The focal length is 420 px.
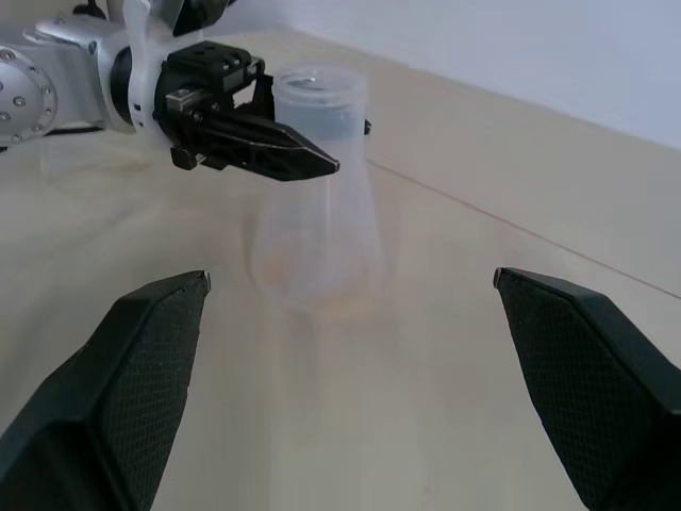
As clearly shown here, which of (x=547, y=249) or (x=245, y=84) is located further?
(x=547, y=249)

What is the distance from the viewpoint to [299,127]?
0.737 ft

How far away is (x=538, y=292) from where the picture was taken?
0.083 metres

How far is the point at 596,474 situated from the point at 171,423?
0.073 m

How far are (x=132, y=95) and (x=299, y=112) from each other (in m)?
0.087

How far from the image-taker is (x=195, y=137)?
213mm

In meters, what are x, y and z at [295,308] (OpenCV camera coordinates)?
(-0.025, 0.034, 0.263)

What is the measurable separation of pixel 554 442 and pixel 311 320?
0.618 feet

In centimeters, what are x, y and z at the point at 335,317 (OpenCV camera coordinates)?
(0.1, 3.9, 26.0)

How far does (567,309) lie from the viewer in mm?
73

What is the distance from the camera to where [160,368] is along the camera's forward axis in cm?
7.3

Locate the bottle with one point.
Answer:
[314,249]

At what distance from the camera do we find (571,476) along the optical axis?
2.82 inches

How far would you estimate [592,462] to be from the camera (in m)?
0.067

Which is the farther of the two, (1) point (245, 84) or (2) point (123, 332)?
(1) point (245, 84)

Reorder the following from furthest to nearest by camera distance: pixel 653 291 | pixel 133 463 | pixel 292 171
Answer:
pixel 653 291 > pixel 292 171 > pixel 133 463

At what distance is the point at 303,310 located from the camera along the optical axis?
262 mm
